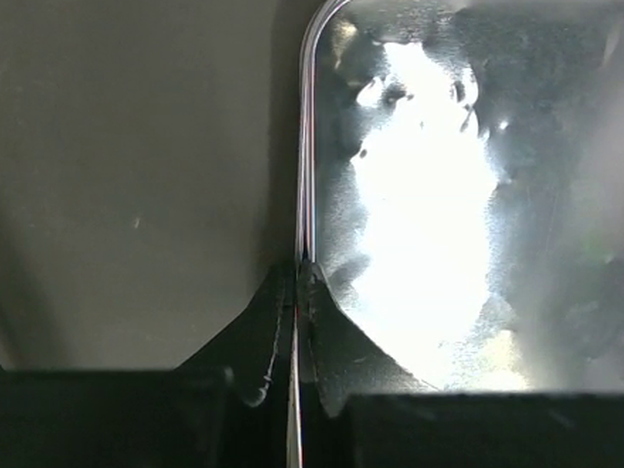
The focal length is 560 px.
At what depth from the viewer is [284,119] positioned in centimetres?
13.4

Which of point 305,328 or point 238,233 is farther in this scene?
point 238,233

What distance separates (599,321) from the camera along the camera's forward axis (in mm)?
180

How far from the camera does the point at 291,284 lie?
0.131m

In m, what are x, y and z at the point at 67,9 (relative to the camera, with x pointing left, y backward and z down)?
(0.053, -0.115, -0.048)

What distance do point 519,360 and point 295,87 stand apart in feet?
0.375

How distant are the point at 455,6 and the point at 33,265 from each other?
120 mm

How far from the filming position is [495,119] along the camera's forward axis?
0.143m

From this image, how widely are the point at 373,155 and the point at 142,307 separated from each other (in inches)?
2.85

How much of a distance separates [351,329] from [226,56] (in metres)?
0.069

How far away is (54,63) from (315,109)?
0.060 meters

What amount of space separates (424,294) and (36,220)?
0.106 metres

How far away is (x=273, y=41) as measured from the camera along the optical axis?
12.6 cm

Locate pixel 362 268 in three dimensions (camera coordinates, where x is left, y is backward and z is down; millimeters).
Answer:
(-14, -155, 9)

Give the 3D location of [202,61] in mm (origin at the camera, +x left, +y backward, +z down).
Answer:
(25, -125, -40)

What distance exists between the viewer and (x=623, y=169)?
157 millimetres

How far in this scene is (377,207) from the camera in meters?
0.148

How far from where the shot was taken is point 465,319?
170 mm

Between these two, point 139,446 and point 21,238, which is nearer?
point 139,446

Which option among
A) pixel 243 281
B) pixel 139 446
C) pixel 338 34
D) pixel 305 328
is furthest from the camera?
pixel 243 281

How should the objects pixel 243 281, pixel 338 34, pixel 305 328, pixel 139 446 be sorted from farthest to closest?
pixel 243 281, pixel 338 34, pixel 305 328, pixel 139 446

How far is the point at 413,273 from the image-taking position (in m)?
0.159
